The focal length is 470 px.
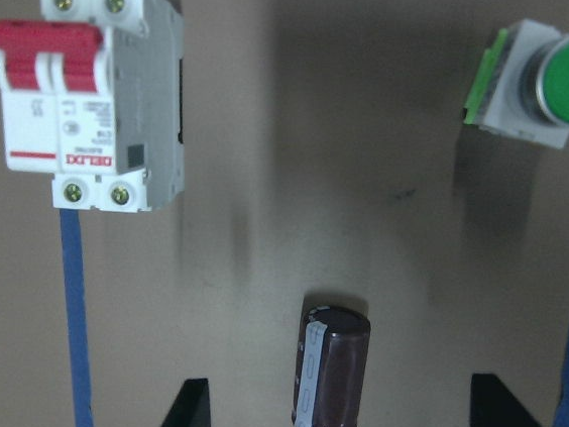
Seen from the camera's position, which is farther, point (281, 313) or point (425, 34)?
point (281, 313)

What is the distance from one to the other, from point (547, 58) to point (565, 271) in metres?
0.112

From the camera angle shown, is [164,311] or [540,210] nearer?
[540,210]

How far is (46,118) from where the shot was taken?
0.142m

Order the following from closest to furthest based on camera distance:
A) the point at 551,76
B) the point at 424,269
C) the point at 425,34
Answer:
the point at 551,76, the point at 425,34, the point at 424,269

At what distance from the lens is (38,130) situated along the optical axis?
0.143 metres

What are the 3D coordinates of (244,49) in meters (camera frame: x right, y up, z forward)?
(-0.016, 0.068, 0.196)

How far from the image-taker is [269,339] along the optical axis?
0.729 feet

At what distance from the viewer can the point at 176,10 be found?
0.641 feet

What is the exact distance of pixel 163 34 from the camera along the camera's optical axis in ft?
0.579

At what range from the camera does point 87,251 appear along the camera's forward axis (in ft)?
0.727

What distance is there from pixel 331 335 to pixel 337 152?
0.077 m

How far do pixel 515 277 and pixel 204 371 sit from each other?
15.2 cm

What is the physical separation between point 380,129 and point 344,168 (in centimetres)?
2.2

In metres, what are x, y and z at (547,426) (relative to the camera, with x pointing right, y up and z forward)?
(0.126, -0.102, 0.217)

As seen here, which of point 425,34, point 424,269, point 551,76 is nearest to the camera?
point 551,76

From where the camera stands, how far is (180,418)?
0.402 ft

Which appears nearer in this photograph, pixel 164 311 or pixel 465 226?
pixel 465 226

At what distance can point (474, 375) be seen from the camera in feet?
0.472

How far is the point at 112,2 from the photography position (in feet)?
0.510

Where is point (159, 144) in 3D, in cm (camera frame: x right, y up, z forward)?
(-4.7, 2.6, 17.8)

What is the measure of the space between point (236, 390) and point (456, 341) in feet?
0.355

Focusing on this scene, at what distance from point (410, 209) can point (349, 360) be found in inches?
2.75
